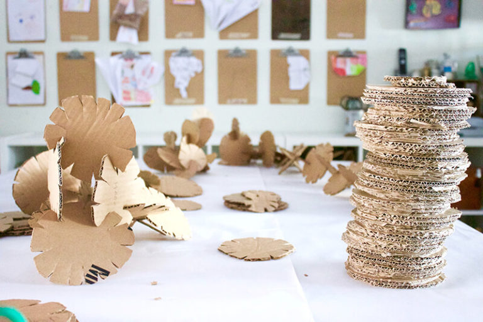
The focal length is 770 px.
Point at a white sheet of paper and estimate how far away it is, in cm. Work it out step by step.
Pixel: (25, 80)
Endpoints: (24, 58), (26, 104)
Apparent size = √((26 - 24)² + (104 - 58)²) = 46 px
True size ≈ 26.1 cm
Depth = focal length · true size / apparent size = 770 · 26.1 / 46 = 436.9 cm
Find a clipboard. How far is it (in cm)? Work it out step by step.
Pixel: (44, 77)
Endpoints: (24, 49), (29, 105)
Apparent size = √((29 - 24)² + (105 - 49)²) = 56 px
True size ≈ 31.9 cm
Depth = focal length · true size / apparent size = 770 · 31.9 / 56 = 438.6 cm
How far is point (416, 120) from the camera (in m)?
2.055
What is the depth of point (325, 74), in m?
4.397
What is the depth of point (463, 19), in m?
4.377
